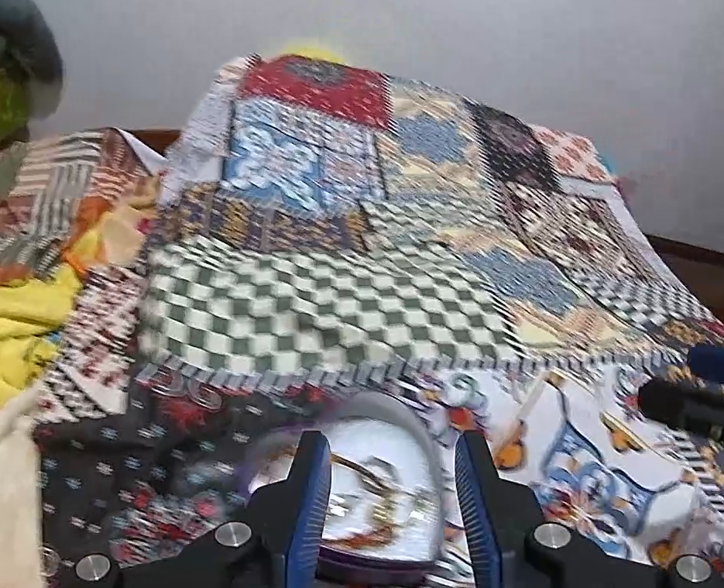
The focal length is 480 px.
Depth to the surface at [120, 394], please. Use cm. Format: JSON
Answer: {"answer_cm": 24.9}
Depth to the surface at [672, 472], please. Use cm. Format: JSON
Answer: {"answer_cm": 25.9}
Please estimate how far the surface at [501, 93] lies from the surface at [617, 173]. Use cm. Format: JSON
Answer: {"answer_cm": 60.8}
Judging by depth only, is the surface at [617, 173] nearer to the viewer than the surface at [530, 176]? Format: JSON
Answer: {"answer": false}
Figure out whether the surface at [296, 156] or the surface at [501, 93] is nearer the camera. Format: JSON
Answer: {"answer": "surface at [296, 156]"}
